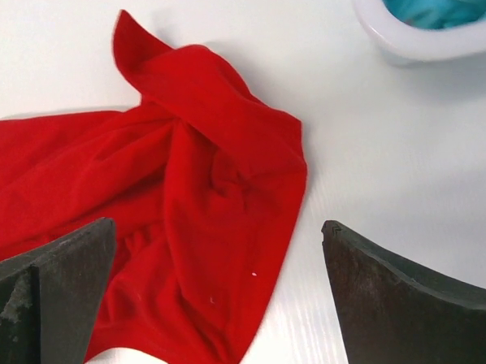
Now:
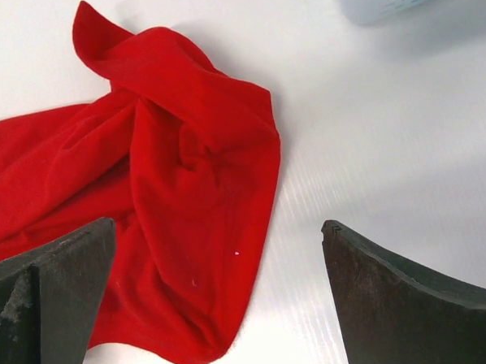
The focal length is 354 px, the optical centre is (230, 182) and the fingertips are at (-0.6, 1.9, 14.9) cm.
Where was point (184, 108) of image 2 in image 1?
[221, 134]
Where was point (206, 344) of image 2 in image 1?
[217, 359]
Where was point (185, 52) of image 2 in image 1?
[224, 76]
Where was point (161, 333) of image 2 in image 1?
[176, 346]
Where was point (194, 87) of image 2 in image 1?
[231, 114]
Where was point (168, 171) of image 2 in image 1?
[199, 193]
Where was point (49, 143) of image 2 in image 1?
[79, 149]
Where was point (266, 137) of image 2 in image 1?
[295, 167]
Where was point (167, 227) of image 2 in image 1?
[193, 247]
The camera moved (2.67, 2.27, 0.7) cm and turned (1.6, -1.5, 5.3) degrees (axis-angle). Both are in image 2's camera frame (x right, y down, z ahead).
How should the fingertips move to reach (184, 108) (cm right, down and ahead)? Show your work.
In image 1: (221, 134)
Lens distortion: small
Without the rotation = (221, 134) rotated by (-1.6, 1.5, -5.3) degrees = (226, 145)
Shift in x = 226 - 184 = 42 px
Pixels from centre = 226 - 230 = -4 px
Depth = (focal length · move right - pixels from centre · move ahead) / shift = (354 · 2.67 - (-4) · 0.7) / 42 = (945.18 - (-2.8)) / 42 = 947.98 / 42 = 22.6 cm
Right of the camera = (x - centre x) · depth / focal length = (184 - 230) · 22.6 / 354 = -2.9 cm
Down from the camera = (y - centre y) · depth / focal length = (108 - 182) · 22.6 / 354 = -4.7 cm
Offset = (right, down, depth) - fingertips = (-2.9, -4.7, 22.6) - (-0.6, 1.9, 14.9) = (-2.3, -6.6, 7.7) cm
Would the fingertips close on that exact spot? no
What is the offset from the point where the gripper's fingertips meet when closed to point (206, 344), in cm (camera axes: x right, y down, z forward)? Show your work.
In image 1: (217, 359)
Lens distortion: small
Without the rotation = (217, 359) rotated by (-1.6, 1.5, -5.3) degrees = (243, 372)
Shift in x = 243 - 206 = 37 px
Pixels from centre = 243 - 230 = 13 px
Depth = (focal length · move right - pixels from centre · move ahead) / shift = (354 · 2.67 - 13 · 0.7) / 37 = (945.18 - 9.1) / 37 = 936.08 / 37 = 25.3 cm
Right of the camera = (x - centre x) · depth / focal length = (206 - 230) · 25.3 / 354 = -1.7 cm
Down from the camera = (y - centre y) · depth / focal length = (344 - 182) · 25.3 / 354 = 11.6 cm
Offset = (right, down, depth) - fingertips = (-1.7, 11.6, 25.3) - (-0.6, 1.9, 14.9) = (-1.1, 9.7, 10.4) cm
Would the fingertips close on that exact spot? no
